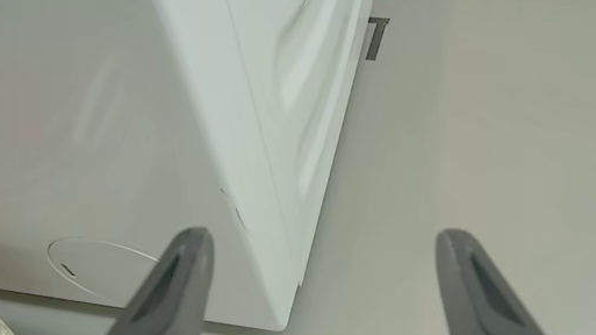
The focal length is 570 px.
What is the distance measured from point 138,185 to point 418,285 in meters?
0.287

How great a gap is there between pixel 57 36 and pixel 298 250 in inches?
10.57

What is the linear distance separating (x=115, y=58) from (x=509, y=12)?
64.4cm

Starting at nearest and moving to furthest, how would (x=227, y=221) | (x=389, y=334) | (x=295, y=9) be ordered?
(x=227, y=221)
(x=295, y=9)
(x=389, y=334)

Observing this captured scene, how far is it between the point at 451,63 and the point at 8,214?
53.0cm

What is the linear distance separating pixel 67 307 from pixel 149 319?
482mm

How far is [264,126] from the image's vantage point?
0.363 meters

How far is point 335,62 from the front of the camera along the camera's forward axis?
22.87 inches

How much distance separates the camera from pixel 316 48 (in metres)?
0.486

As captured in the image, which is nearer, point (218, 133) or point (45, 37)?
point (45, 37)

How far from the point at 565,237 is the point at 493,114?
0.578 ft

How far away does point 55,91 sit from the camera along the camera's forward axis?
0.926ft

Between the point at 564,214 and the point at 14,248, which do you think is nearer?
the point at 14,248

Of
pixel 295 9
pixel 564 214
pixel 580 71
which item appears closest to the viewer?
pixel 295 9

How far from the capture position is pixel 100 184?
33.5cm

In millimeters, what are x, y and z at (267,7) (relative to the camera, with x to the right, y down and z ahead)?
(-20, -96, 357)

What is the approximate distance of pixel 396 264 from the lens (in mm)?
527

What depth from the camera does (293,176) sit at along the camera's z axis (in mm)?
438

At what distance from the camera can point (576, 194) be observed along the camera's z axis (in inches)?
22.09

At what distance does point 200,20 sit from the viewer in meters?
0.265

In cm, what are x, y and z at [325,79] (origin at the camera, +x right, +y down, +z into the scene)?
(2.3, -8.1, 53.8)

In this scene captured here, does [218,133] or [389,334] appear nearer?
[218,133]

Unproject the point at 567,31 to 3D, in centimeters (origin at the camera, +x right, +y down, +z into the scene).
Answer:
(33.5, -16.9, 73.1)
